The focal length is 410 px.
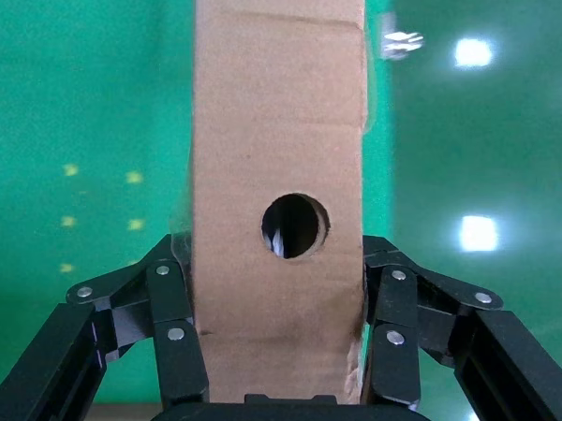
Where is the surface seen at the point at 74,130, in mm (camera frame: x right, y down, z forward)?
(-250, -97, 473)

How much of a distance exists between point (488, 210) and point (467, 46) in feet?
0.896

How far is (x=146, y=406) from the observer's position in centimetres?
45.2

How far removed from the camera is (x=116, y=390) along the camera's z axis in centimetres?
44.7

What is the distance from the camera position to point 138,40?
51.8 cm

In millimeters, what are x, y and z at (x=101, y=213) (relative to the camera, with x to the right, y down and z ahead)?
(-214, 4, 471)

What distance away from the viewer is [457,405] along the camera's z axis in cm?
59.1

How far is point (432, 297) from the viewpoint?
0.122m

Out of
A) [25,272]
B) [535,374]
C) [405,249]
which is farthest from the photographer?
[405,249]

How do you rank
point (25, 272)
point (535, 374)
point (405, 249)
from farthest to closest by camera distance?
1. point (405, 249)
2. point (25, 272)
3. point (535, 374)

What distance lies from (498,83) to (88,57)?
2.077ft

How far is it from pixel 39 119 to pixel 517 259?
2.299 feet

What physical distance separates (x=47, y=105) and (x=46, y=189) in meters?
0.103

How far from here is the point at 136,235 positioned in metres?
0.480

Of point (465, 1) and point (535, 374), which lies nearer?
point (535, 374)

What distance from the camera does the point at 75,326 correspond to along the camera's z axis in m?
0.092

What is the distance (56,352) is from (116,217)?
0.420 metres

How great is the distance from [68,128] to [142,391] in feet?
1.057

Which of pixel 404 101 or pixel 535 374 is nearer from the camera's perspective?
pixel 535 374

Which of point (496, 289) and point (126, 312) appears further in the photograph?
point (496, 289)

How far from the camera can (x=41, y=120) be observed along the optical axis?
18.22 inches

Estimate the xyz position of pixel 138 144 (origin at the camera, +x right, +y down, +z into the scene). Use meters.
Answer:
(-0.177, -0.082, 0.493)

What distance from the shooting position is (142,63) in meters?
0.514
